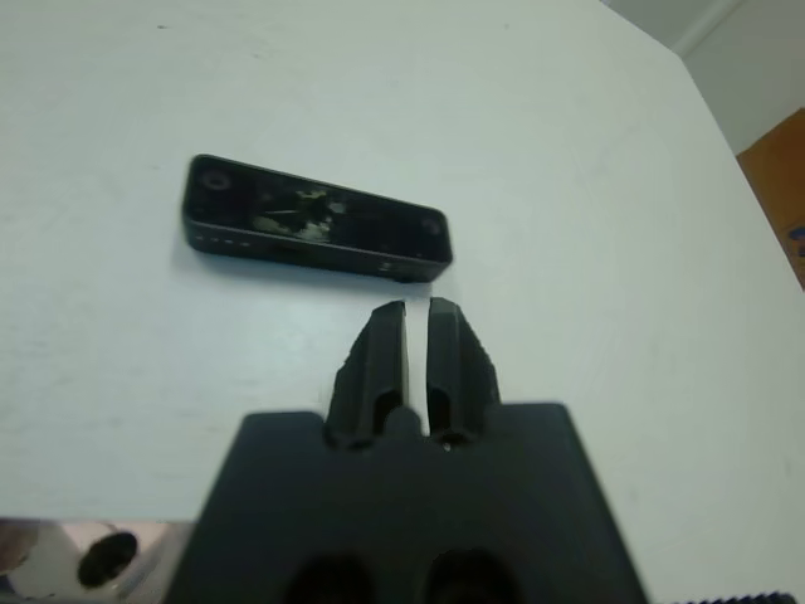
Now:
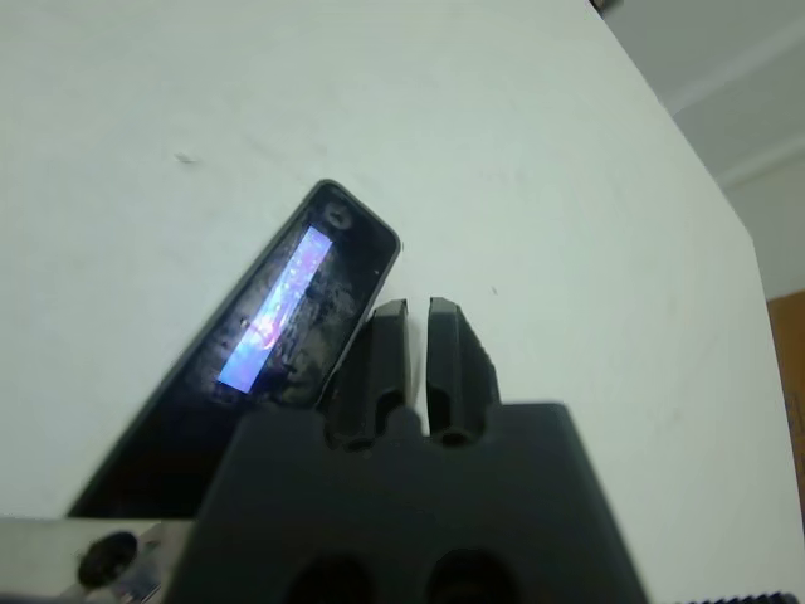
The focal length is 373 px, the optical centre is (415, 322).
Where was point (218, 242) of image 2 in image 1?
[180, 59]
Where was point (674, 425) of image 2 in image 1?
[597, 174]
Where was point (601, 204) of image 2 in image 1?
[485, 33]
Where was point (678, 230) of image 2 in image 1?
[578, 50]
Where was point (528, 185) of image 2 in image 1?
[406, 23]
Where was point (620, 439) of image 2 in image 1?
[537, 175]
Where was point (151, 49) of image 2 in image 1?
out of view
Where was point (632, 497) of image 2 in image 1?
[556, 209]
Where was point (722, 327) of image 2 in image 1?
[647, 117]
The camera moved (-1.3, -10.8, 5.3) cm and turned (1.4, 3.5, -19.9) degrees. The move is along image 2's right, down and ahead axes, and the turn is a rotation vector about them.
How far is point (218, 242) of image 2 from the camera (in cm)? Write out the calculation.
Match in image 1: (180, 59)
Lens distortion: small
With the camera's turn undone = (180, 59) rotated by (-1.4, -3.5, 19.9) degrees = (258, -5)
Disparity in y = -5 - 242 = -247 px
Pixels from centre = -5 - 322 = -327 px
Depth = (focal length * move down - pixels from centre * move ahead) / disparity = (373 * (-10.8) - (-327) * 5.3) / (-247) = (-4028.4 - (-1733.1)) / (-247) = -2295.3 / (-247) = 9.3 cm
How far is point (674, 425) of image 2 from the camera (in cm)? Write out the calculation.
Match in image 1: (597, 174)
Lens distortion: small
With the camera's turn undone = (597, 174) rotated by (-1.4, -3.5, 19.9) degrees = (605, 253)
Disparity in y = 253 - 425 = -172 px
Pixels from centre = 253 - 322 = -69 px
Depth = (focal length * move down - pixels from centre * move ahead) / disparity = (373 * (-10.8) - (-69) * 5.3) / (-172) = (-4028.4 - (-365.7)) / (-172) = -3662.7 / (-172) = 21.3 cm
